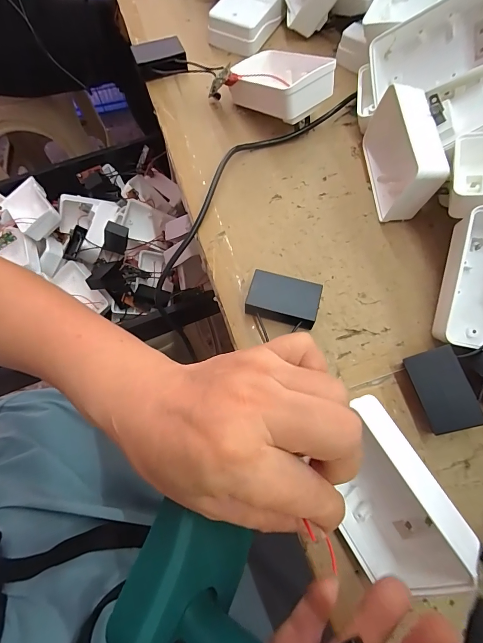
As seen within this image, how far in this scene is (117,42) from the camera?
659 mm

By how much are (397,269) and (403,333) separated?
52mm

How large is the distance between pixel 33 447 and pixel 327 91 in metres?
0.41

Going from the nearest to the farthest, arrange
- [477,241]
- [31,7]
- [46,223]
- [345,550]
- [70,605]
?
1. [345,550]
2. [477,241]
3. [70,605]
4. [46,223]
5. [31,7]

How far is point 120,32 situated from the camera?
2.110 ft

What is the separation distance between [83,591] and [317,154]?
16.96 inches

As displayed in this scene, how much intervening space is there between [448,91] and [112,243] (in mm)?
410

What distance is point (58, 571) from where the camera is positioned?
27.1cm

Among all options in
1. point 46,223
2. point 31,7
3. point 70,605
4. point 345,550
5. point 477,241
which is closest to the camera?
point 345,550

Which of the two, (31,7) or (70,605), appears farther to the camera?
(31,7)

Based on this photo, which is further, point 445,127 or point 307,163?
point 307,163

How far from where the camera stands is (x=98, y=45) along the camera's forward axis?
67.4cm

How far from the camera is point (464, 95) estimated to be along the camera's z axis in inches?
9.82

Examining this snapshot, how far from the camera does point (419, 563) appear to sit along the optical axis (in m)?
0.18

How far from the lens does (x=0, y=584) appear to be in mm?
241

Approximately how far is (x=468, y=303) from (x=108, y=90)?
1.67 meters

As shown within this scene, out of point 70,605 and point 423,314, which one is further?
point 70,605

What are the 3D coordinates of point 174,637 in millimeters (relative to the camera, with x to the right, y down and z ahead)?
(-32, 152, 161)

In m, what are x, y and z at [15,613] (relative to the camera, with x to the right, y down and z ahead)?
(-0.162, 0.210, 0.240)

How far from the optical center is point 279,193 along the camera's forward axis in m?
0.28

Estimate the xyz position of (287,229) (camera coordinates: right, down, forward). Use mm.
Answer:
(37, -74, 268)

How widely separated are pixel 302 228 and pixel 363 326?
92mm

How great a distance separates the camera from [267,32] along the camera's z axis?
0.35 meters
